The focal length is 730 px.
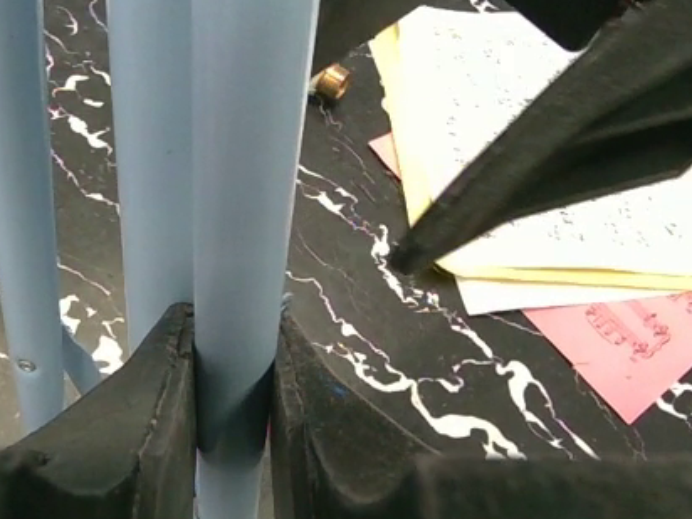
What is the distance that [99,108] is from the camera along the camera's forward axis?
0.414 m

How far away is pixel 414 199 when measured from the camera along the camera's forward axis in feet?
1.420

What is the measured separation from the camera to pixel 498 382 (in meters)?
0.388

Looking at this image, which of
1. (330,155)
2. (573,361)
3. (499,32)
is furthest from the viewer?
(499,32)

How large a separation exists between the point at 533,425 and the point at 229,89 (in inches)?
13.16

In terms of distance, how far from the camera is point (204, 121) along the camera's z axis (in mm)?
84

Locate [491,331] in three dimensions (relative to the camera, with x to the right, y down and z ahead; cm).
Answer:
(7.6, 3.8, 40.3)

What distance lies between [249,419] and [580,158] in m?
0.086

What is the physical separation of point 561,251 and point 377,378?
0.142 m

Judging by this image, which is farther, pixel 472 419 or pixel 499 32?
pixel 499 32

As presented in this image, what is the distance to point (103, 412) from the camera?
0.090 meters

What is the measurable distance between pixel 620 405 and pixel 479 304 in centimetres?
8.7

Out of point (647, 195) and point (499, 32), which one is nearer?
point (647, 195)

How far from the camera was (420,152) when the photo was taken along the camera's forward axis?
0.454 m

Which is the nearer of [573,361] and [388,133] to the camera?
[573,361]

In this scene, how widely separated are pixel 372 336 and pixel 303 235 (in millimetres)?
68

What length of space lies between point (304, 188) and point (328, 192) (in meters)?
0.014

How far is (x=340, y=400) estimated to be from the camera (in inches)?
3.89

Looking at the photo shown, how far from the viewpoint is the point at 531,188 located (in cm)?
14.1

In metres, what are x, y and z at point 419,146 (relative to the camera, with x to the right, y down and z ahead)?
(0.043, -0.069, 0.456)

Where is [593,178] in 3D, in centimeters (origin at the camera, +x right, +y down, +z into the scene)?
(5.2, -1.7, 16.1)

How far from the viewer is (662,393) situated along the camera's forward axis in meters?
0.411

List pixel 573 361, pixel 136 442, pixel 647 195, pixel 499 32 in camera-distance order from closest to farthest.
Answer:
pixel 136 442
pixel 573 361
pixel 647 195
pixel 499 32
